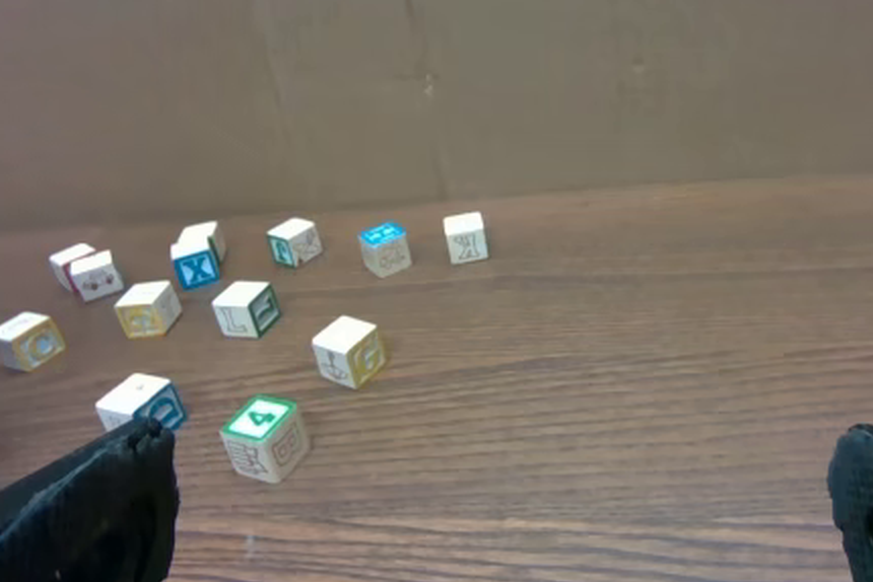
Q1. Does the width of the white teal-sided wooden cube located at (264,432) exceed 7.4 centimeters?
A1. No.

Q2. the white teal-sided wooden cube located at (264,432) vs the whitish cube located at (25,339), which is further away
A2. The whitish cube is deeper.

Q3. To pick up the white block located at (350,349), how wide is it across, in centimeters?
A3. Just about 4.6 centimeters.

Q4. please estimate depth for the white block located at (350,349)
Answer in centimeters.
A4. The camera is 39.5 centimeters from the white block located at (350,349).

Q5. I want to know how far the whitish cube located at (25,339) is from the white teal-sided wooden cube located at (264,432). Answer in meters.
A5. Close to 0.257 meters.

